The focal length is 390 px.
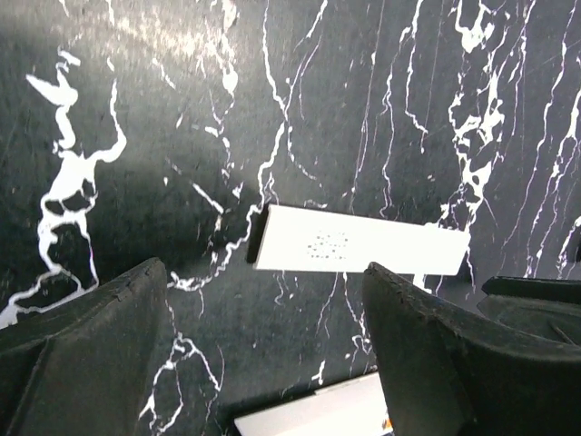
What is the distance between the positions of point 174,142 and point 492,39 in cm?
17.7

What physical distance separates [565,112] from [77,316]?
0.312 metres

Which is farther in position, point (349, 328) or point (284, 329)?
point (349, 328)

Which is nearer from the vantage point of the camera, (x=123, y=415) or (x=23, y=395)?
(x=23, y=395)

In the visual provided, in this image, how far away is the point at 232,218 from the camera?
0.160m

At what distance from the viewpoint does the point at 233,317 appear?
176 millimetres

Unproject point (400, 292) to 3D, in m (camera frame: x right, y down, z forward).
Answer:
(0.030, 0.020, 0.109)

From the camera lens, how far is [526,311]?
0.234 metres

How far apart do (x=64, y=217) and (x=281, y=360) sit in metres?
0.127

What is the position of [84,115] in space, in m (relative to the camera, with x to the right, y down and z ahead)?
(-0.065, -0.032, 0.119)

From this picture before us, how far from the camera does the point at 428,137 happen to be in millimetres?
207

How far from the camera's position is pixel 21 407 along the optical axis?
59mm

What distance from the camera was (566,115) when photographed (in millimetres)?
275

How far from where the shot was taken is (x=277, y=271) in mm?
181

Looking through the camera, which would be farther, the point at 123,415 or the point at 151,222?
the point at 151,222

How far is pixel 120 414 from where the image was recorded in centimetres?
9.9

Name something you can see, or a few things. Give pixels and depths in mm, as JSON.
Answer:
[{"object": "remote", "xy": [317, 415], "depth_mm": 201}, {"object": "strip", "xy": [359, 245], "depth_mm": 202}]

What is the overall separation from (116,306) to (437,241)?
0.636 feet
